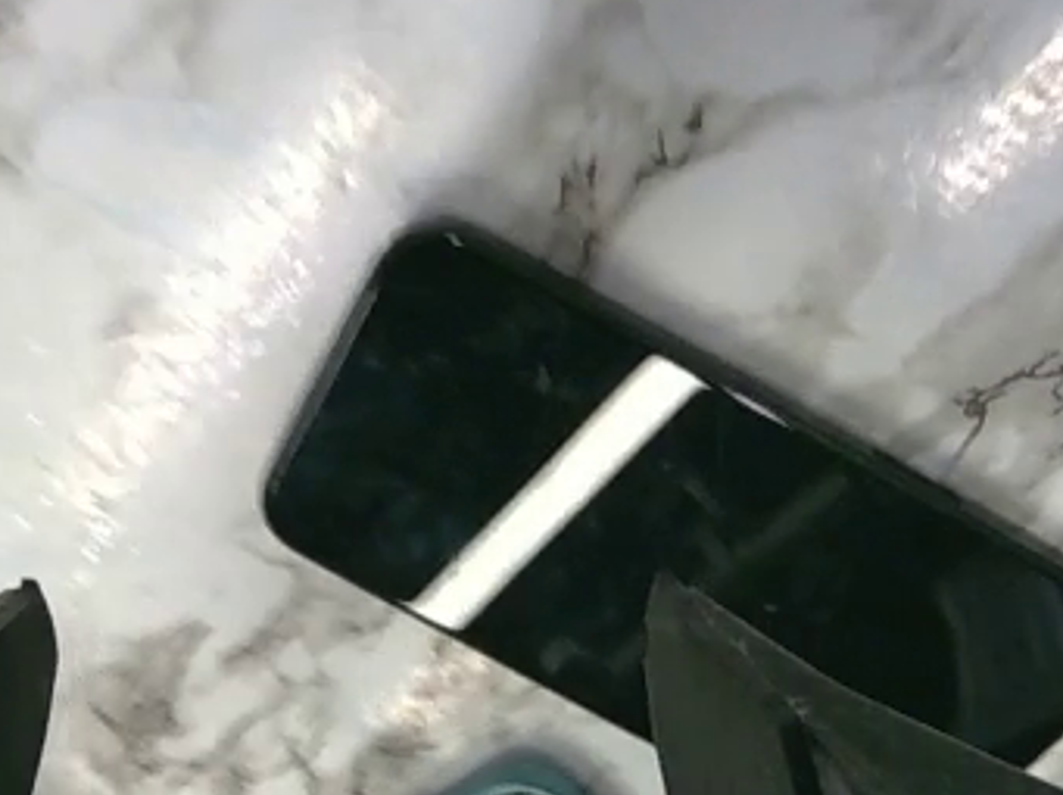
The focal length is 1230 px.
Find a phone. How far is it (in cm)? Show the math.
Location: (509, 450)
Edges: (331, 359), (1038, 747)
Size in pixels = √((1038 − 331)² + (747 − 359)²) = 806 px
Actual size ≈ 14.5 cm
Depth = focal length × actual size ÷ size in pixels = 1230 × 14.5 ÷ 806 = 22.1 cm
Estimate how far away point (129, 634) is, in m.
0.26
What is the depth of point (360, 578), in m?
0.23
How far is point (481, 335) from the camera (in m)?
0.21
